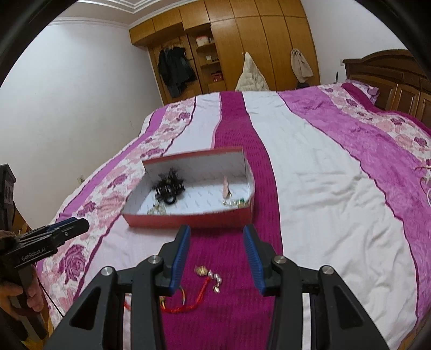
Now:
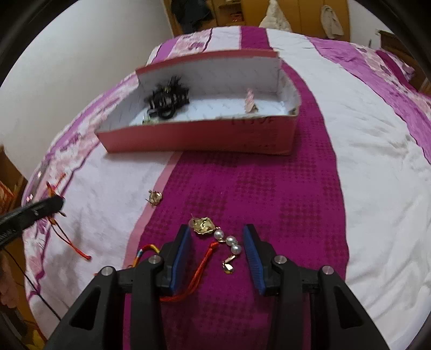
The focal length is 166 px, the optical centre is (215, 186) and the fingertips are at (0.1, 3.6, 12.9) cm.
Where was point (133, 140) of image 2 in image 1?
[150, 221]
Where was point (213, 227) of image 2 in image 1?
[207, 271]
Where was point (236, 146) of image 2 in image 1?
[217, 225]
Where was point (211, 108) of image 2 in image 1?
[200, 195]
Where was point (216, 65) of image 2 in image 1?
[201, 160]
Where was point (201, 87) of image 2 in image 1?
[192, 176]
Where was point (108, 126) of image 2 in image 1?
[128, 208]
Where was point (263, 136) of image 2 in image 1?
[232, 219]
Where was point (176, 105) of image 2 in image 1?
[176, 193]
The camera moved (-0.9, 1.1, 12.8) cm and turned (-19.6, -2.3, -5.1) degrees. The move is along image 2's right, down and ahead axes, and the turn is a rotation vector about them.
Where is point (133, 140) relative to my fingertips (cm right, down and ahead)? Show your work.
Same point in image 1: (150, 221)
Lens distortion: too large to triangulate
Depth ≈ 18.9 cm
Right of the camera ≈ -10.7 cm
Down from the camera ≈ -6.0 cm
Offset = (right, down, depth) - fingertips = (-10.7, -6.0, 18.9) - (0.1, 3.6, 12.9) = (-10.8, -9.6, 6.0) cm
Between the fingers? no
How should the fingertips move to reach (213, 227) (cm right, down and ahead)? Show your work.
Same point in image 1: (207, 271)
Lens distortion: too large to triangulate
Depth ≈ 12.9 cm
Right of the camera = (x - centre x) × depth / focal length = (213 - 215) × 12.9 / 166 = -0.2 cm
Down from the camera = (y - centre y) × depth / focal length = (227 - 186) × 12.9 / 166 = 3.2 cm
Offset = (right, down, depth) - fingertips = (-0.2, 3.2, 12.9) - (0.1, 3.6, 12.9) = (-0.3, -0.4, 0.0) cm
Between the fingers? yes
